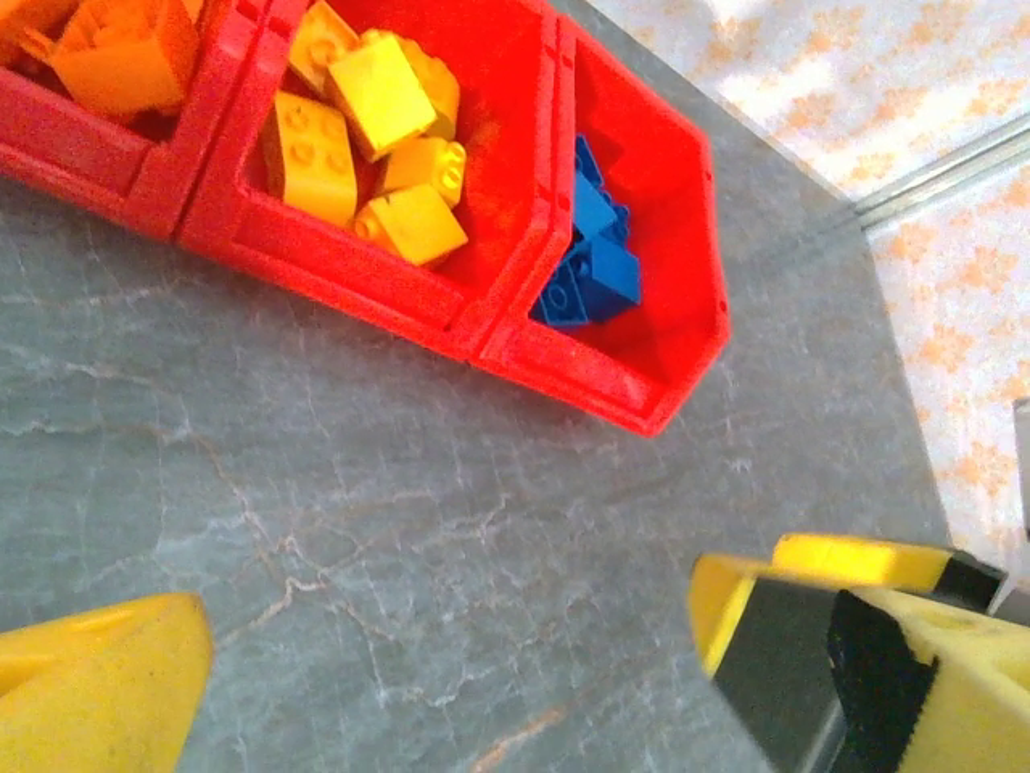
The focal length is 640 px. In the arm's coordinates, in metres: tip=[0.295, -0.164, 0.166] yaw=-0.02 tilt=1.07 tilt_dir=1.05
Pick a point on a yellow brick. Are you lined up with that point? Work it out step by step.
Yellow brick: at (409, 221)
Going straight down, the gripper lands at: (207, 651)
Offset right in the image ≈ 0.041 m
Offset up in the image ≈ 0.168 m
Image right, in the arm's axes = (cos(yaw), sin(yaw)) = (cos(-0.02), sin(-0.02)) = (1.000, -0.020)
Image up, in the arm's axes = (-sin(yaw), cos(yaw)) = (0.020, 1.000)
Move = offset right × image right + offset up × image up = 0.041 × (1.000, -0.020) + 0.168 × (0.020, 1.000) = (0.044, 0.167) m
Target = tip + move = (0.295, -0.164) + (0.044, 0.167) = (0.339, 0.003) m
Distance to move = √(0.044² + 0.167²) = 0.173 m
Lined up (within 0.02 m)? 0.173 ≥ 0.02, so no
